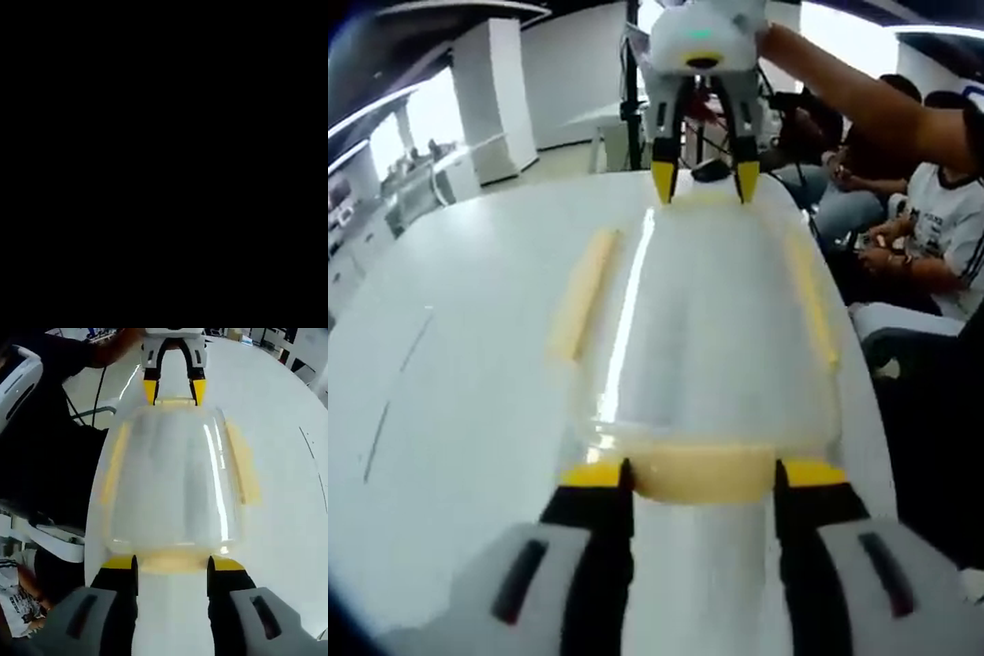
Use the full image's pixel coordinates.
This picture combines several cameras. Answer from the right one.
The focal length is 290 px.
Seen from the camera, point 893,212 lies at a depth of 77.8 centimeters.
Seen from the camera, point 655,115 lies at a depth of 19.9 centimeters.
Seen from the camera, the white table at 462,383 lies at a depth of 26.5 centimeters.
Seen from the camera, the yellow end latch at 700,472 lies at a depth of 10.3 centimeters.
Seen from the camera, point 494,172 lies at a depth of 319.9 centimeters.
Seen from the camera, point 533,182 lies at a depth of 294.3 centimeters.
